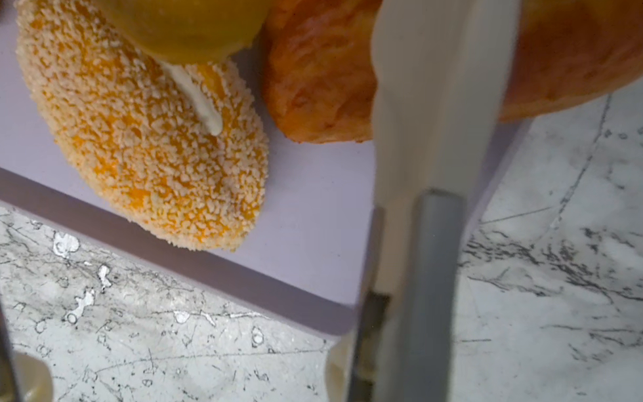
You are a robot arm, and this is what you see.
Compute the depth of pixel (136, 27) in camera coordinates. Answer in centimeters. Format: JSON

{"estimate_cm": 8.5}

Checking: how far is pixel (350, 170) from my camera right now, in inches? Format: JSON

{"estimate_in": 7.1}

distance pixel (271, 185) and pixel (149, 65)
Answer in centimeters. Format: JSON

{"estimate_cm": 7.3}

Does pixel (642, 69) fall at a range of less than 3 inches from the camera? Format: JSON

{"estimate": false}

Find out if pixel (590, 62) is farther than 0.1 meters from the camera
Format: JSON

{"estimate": true}

